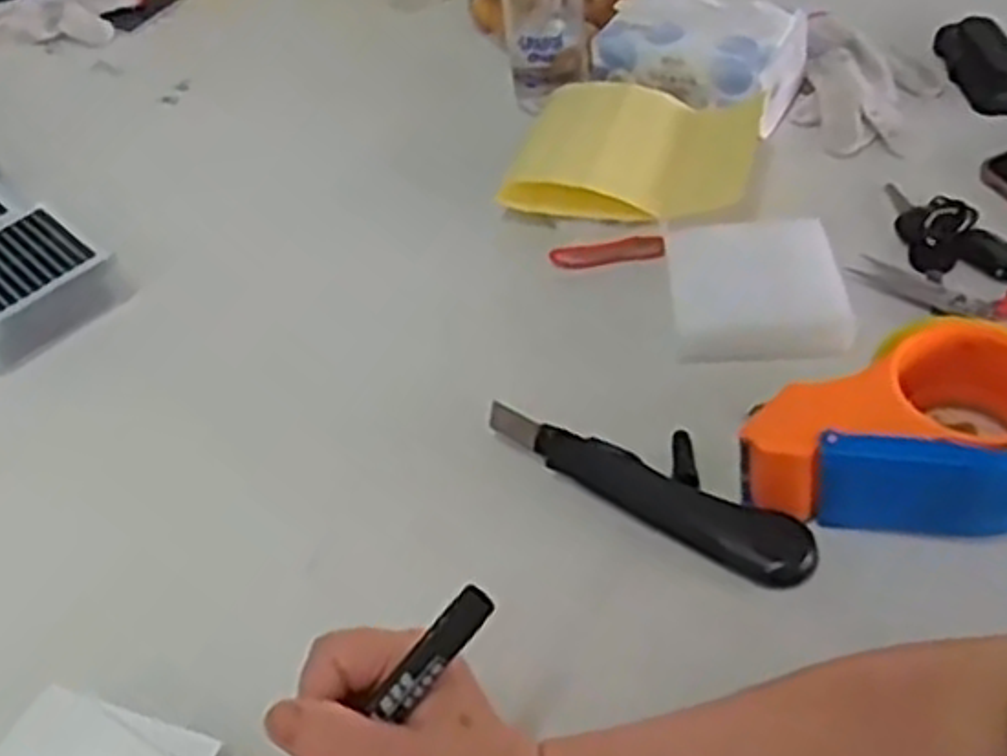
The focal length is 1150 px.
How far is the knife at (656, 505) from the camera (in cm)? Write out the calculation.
Edges: (492, 401), (804, 581)
True span across the line of sight ≈ 19.0 cm
Apparent span = √((804 − 492)² + (581 − 401)²) = 360 px
Distance = focal length × true span ÷ apparent span = 1150 × 19.0 ÷ 360 = 60.7 cm
